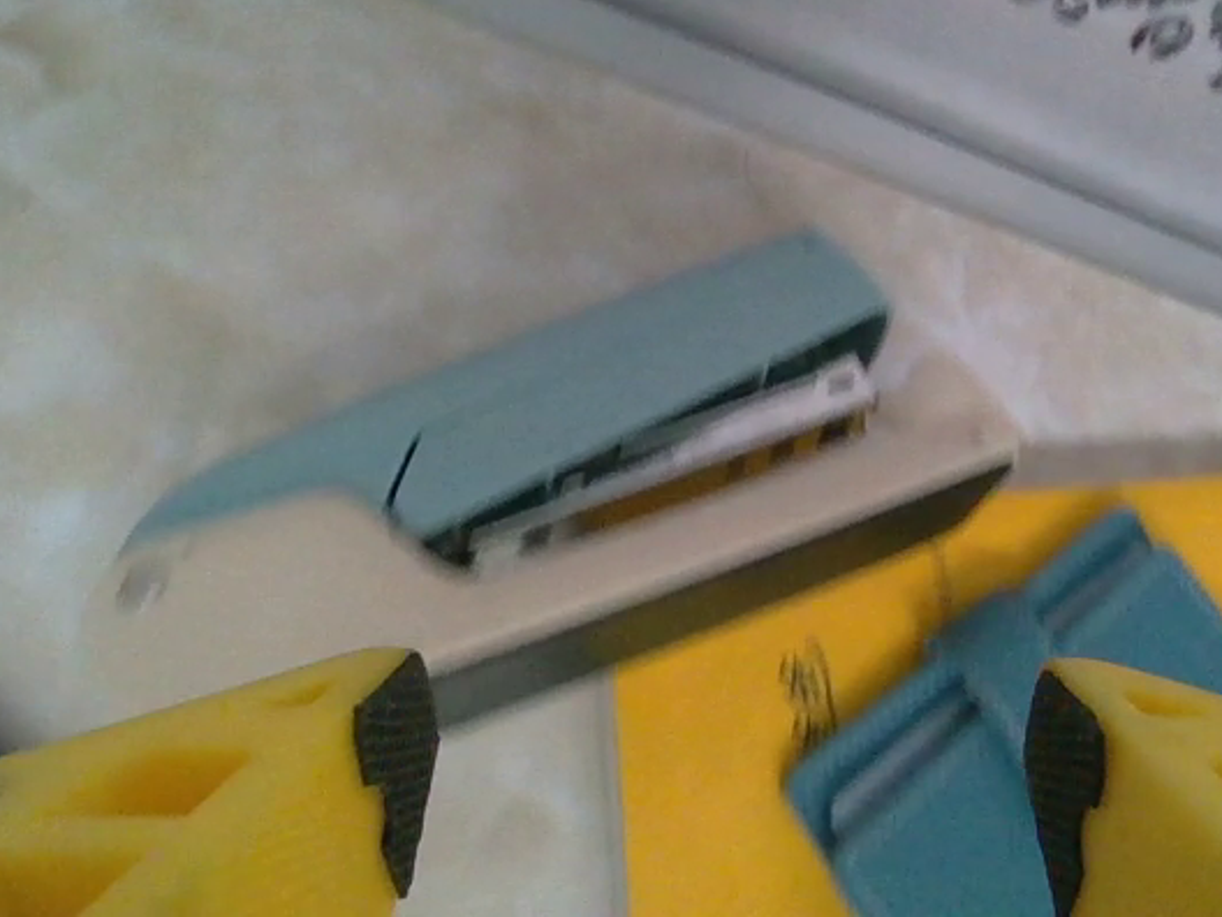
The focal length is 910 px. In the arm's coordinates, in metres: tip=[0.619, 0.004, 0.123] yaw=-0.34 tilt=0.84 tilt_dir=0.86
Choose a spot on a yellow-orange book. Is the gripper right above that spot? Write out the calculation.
Yellow-orange book: at (679, 825)
Spot straight below the gripper: (591, 677)
Error right in the image ≈ 0.023 m
Error up in the image ≈ -0.028 m
Image right, in the arm's axes = (cos(yaw), sin(yaw)) = (cos(-0.34), sin(-0.34)) = (0.943, -0.333)
Image up, in the arm's axes = (-sin(yaw), cos(yaw)) = (0.333, 0.943)
Move = error right × image right + error up × image up = 0.023 × (0.943, -0.333) + (-0.028) × (0.333, 0.943) = (0.012, -0.034) m
New position = tip + move = (0.619, 0.004) + (0.012, -0.034) = (0.631, -0.030) m
Length of the move = √(0.012² + (-0.034)²) = 0.036 m
Lined up (within 0.02 m)? 0.036 ≥ 0.02, so no
